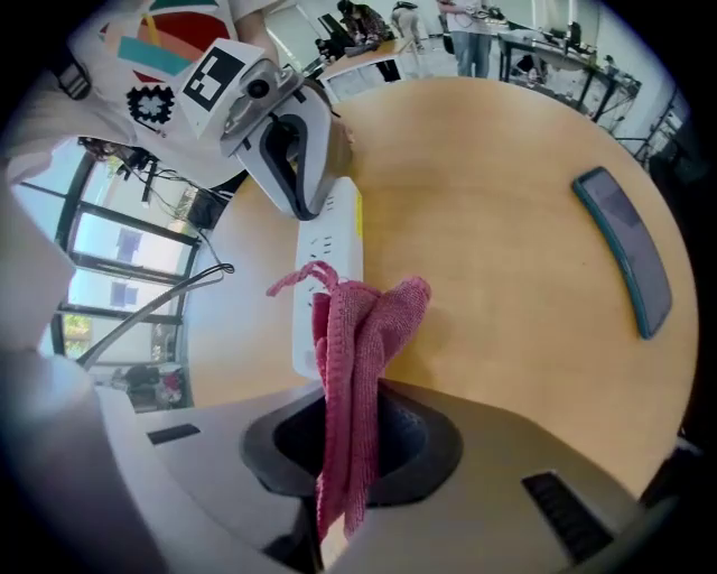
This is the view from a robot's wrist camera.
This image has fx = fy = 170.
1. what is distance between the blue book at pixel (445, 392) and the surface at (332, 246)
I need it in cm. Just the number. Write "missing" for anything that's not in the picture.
missing
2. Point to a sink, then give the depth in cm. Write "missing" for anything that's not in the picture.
missing
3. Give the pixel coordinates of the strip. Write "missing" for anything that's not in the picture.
(343, 233)
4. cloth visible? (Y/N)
Y.
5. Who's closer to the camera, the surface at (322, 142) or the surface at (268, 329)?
surface at (322, 142)
